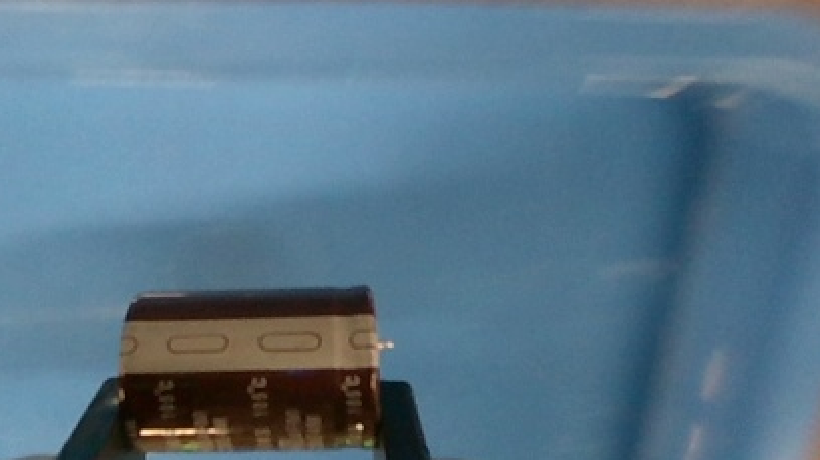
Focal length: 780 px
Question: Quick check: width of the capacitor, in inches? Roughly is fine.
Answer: 1 inch

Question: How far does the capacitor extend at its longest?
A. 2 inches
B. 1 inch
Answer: A. 2 inches

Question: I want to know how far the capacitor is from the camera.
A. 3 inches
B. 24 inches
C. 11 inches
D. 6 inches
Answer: D. 6 inches

